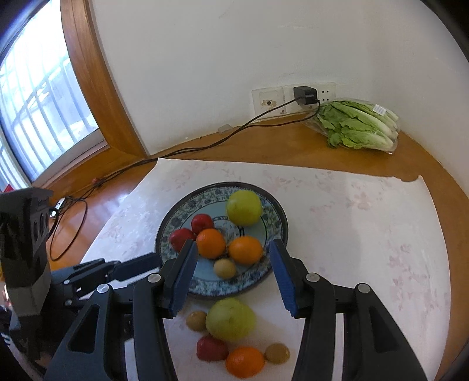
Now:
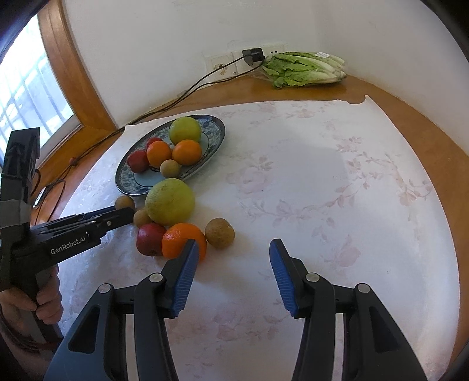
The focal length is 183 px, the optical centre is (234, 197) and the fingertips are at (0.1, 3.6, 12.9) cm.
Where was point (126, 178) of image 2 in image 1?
[167, 254]
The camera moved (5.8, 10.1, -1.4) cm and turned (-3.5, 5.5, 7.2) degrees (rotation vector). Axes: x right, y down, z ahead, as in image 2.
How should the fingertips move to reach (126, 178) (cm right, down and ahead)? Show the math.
Match in image 1: (167, 254)
Lens distortion: too large to triangulate
Depth: about 23.2 cm
Right of the camera: about -15.7 cm
Down from the camera: about -2.9 cm
From the fingertips = (right, down, depth) - fingertips = (-15.7, -2.9, 23.2) - (0.1, 3.6, 12.9) = (-15.8, -6.5, 10.3) cm
Is that point where the fingertips would close? no
